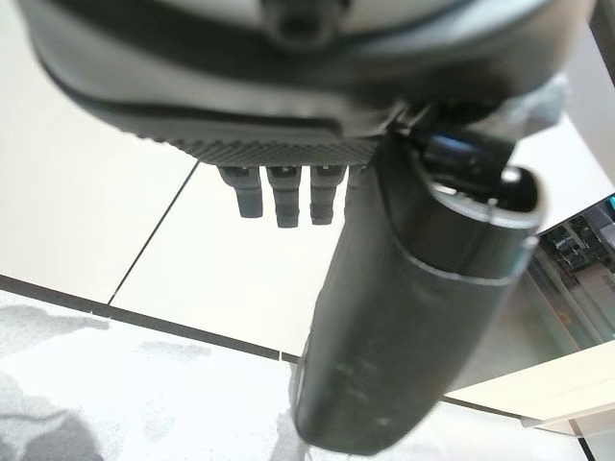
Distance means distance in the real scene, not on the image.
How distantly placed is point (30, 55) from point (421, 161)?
1.138 ft

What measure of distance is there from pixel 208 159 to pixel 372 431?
8.7 centimetres

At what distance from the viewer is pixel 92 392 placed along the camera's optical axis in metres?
0.508

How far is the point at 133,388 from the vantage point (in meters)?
0.548

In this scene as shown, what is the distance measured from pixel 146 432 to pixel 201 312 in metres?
0.223

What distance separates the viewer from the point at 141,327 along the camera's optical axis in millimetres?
596

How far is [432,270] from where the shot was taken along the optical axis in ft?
0.170

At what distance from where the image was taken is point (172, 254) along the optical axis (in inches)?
17.98

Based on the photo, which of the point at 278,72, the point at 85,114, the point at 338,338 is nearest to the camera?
the point at 278,72

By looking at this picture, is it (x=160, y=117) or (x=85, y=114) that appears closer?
(x=160, y=117)

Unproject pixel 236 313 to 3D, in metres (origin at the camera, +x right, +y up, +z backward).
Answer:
(-0.179, -0.148, -0.613)

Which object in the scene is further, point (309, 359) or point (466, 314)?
point (309, 359)

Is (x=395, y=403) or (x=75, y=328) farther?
(x=75, y=328)

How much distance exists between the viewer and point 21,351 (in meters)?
0.470

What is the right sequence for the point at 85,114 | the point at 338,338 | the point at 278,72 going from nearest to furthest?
the point at 278,72, the point at 338,338, the point at 85,114

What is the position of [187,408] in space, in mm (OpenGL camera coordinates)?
(-271, -333, -591)

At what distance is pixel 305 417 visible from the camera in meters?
0.088

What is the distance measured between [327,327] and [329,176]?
65 mm

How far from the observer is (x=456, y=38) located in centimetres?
4.4

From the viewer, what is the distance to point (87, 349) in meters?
0.531

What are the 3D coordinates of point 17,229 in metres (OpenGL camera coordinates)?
(-0.407, 0.018, -0.389)

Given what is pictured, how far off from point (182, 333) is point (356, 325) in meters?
0.677

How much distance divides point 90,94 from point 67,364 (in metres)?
0.641
